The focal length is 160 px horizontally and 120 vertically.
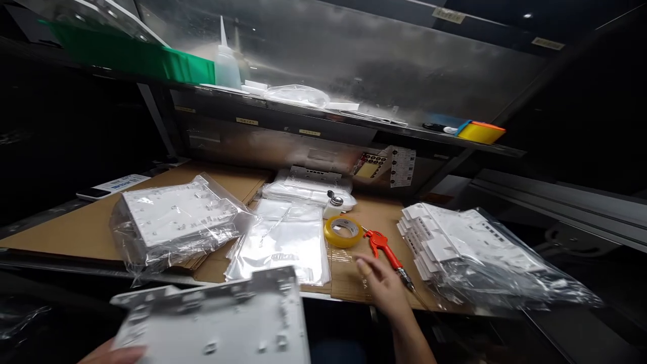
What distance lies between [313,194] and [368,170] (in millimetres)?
285

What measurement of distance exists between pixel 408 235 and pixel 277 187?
496mm

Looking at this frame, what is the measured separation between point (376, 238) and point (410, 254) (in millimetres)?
114

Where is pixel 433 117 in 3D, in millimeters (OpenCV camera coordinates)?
(377, -294, 531)

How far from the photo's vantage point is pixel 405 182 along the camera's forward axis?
652 mm

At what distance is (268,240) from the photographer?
1.365 ft

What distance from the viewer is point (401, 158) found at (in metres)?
0.610

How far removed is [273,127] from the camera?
569 mm

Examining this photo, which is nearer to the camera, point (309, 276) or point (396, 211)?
point (309, 276)

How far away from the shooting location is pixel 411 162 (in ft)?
2.024

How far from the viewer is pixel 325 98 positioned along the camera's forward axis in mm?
437

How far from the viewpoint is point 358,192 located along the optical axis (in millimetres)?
755

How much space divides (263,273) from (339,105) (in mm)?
525

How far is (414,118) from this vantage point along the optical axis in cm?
53.1

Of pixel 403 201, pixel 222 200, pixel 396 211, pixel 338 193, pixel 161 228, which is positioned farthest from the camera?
pixel 403 201

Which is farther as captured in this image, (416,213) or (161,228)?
(416,213)

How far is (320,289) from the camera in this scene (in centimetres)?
34.1

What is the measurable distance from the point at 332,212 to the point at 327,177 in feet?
0.807

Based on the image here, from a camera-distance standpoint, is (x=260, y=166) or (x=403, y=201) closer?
(x=260, y=166)

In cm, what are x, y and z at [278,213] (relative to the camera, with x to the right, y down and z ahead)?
(-13.4, 12.6, 49.9)

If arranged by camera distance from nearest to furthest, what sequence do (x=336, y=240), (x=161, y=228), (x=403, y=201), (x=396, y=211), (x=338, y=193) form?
(x=161, y=228)
(x=336, y=240)
(x=338, y=193)
(x=396, y=211)
(x=403, y=201)

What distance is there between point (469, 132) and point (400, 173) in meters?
0.253

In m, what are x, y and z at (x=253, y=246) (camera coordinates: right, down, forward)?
(-0.166, 0.206, 0.391)
